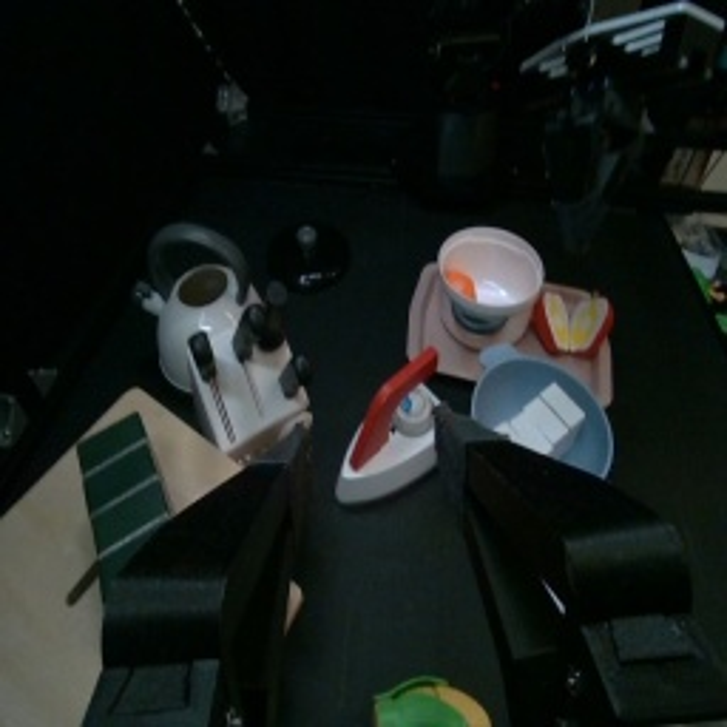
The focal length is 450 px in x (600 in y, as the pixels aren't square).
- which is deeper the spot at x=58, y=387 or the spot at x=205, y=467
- The spot at x=58, y=387
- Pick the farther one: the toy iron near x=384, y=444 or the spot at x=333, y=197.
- The spot at x=333, y=197
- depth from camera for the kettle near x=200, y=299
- 427 millimeters
